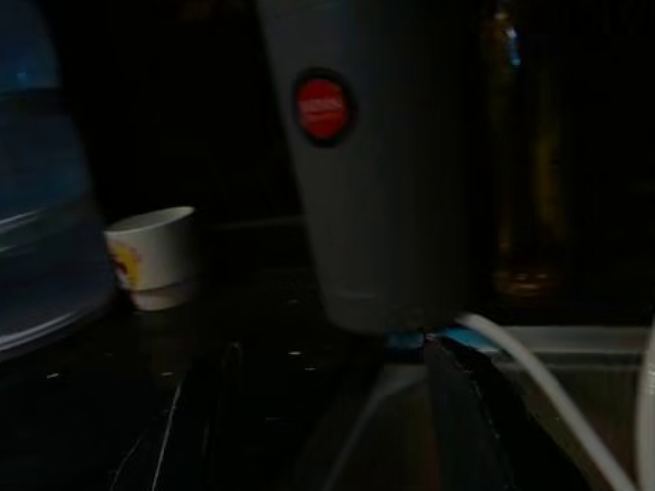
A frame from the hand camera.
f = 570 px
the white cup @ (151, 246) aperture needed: 7.9 centimetres.
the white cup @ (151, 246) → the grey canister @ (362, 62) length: 27.3 centimetres.
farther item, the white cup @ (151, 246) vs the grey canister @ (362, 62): The white cup.
